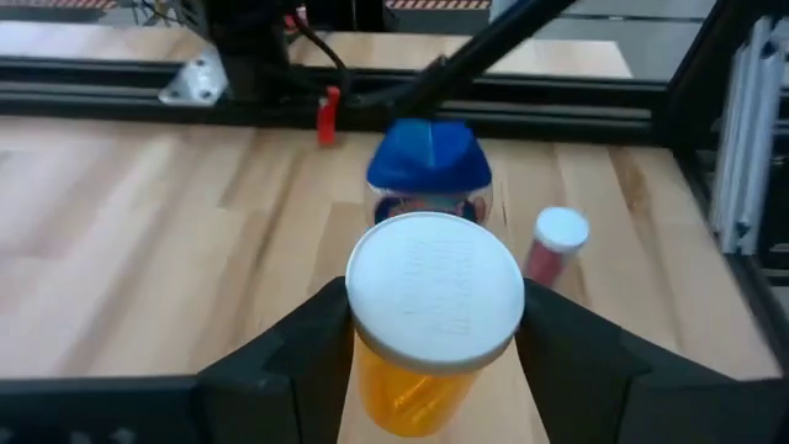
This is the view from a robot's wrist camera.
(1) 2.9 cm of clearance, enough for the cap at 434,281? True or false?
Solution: false
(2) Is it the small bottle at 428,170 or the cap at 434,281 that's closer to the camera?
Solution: the cap
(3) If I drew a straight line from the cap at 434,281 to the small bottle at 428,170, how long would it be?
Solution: about 0.109 m
